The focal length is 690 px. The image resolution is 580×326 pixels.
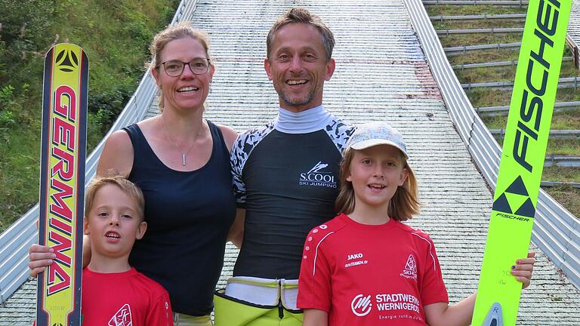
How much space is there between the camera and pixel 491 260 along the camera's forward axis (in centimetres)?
300

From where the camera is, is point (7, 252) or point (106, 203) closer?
point (106, 203)

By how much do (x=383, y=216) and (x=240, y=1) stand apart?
47.1 ft

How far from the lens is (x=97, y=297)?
312 centimetres

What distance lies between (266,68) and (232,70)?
9.65 m

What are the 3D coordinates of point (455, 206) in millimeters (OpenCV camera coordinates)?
(2074, 543, 8672)

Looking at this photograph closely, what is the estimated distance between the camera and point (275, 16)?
52.1 feet

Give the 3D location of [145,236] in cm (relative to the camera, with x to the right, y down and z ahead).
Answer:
(-69, 35, 329)

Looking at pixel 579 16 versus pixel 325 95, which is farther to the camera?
pixel 579 16

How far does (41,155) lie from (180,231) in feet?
2.42

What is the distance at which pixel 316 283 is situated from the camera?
295 cm

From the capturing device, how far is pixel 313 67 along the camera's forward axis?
10.6 feet

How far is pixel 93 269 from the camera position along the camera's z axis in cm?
322

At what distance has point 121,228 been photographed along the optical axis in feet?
10.5

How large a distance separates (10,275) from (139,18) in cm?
1065

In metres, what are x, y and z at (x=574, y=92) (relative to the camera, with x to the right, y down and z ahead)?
(5.31, -1.32, 12.95)

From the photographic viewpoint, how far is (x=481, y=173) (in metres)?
9.65

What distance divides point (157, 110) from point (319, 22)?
8826 mm

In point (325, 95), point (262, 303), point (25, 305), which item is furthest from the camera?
point (325, 95)

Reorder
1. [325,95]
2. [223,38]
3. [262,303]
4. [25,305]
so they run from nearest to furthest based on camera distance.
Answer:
1. [262,303]
2. [25,305]
3. [325,95]
4. [223,38]

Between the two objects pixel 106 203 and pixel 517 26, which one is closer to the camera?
pixel 106 203

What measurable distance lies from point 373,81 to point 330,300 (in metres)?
10.0

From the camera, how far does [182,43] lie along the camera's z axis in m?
3.41
